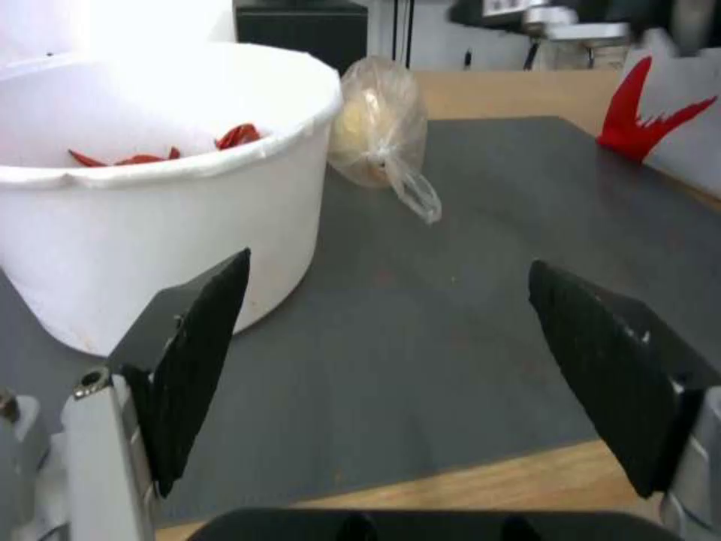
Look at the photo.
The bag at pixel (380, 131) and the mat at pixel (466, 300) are 16.2 cm apart.
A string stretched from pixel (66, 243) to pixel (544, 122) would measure 55.9 cm.
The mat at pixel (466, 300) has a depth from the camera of 24.9 cm.
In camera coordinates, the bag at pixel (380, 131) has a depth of 34.9 cm.
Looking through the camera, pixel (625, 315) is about 9.1 cm away.
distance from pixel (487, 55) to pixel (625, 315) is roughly 346.1 cm
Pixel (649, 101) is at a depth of 39.7 cm.
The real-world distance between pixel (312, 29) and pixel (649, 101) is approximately 44.5 cm.
